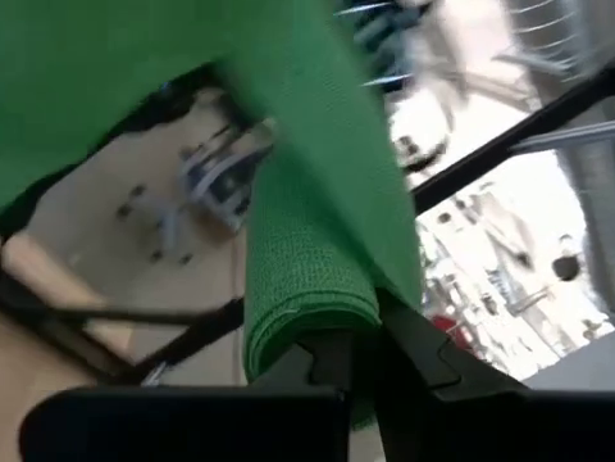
the spot at [520, 172] z distance from camera - 3.71 m
the bandage at [313, 268] observed depth - 0.09 m
depth to the spot at [364, 222] - 0.11 m
the spot at [171, 188] z distance from camera - 3.25 m
the spot at [563, 37] depth value - 2.30 m
the spot at [226, 203] depth from viewpoint - 2.96 m
nearest to cam (the spot at [145, 195]|the spot at [285, 276]) - the spot at [285, 276]
the spot at [285, 276] / the spot at [364, 222] distance - 0.03 m
